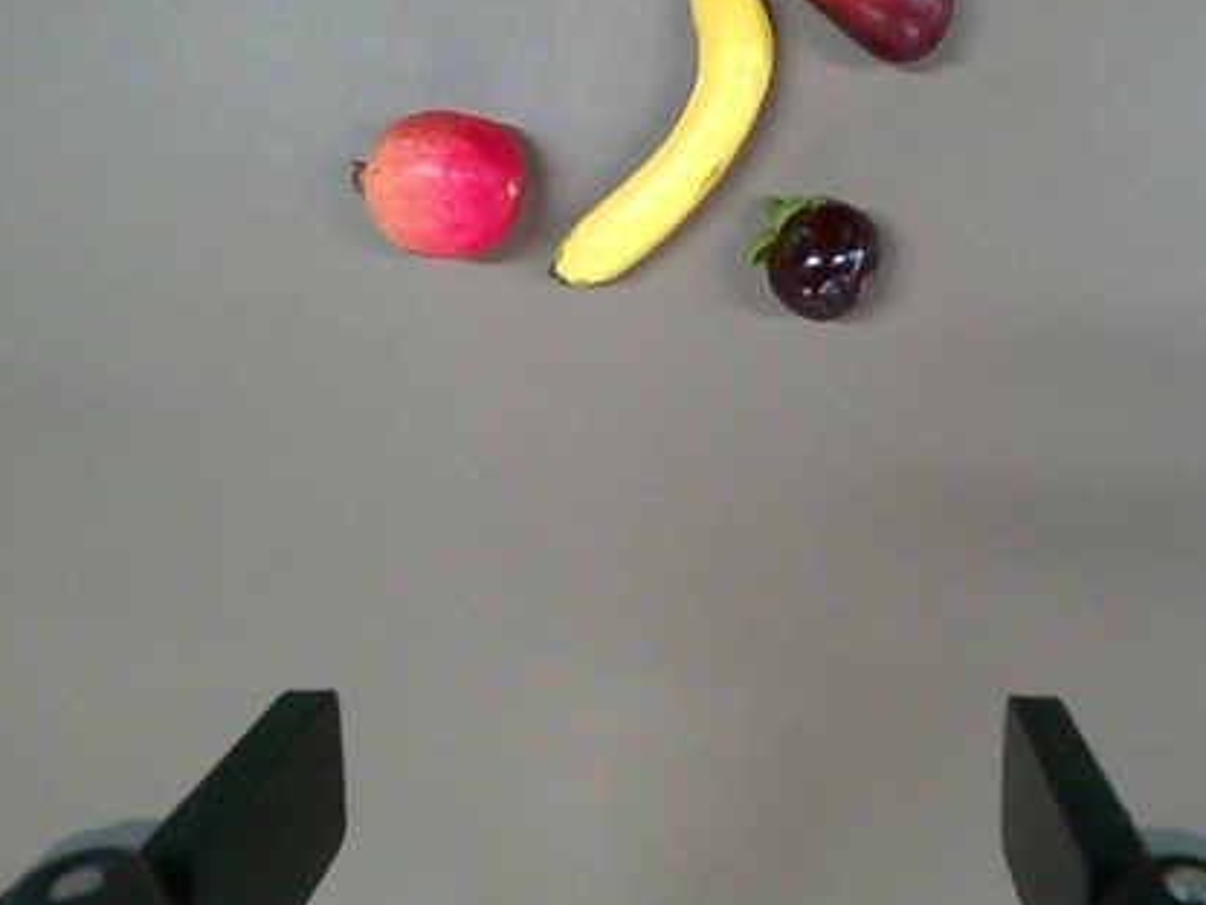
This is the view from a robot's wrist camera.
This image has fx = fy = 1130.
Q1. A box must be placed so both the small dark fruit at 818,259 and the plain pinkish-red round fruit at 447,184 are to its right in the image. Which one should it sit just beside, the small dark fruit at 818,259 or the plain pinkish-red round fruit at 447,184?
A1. the plain pinkish-red round fruit

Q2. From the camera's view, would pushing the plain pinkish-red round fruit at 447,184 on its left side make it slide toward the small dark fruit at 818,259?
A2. yes

